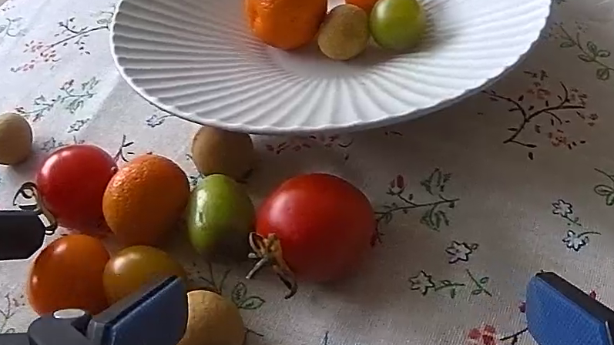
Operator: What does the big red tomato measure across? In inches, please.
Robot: 1.4 inches
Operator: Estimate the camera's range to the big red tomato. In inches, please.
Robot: 7.2 inches
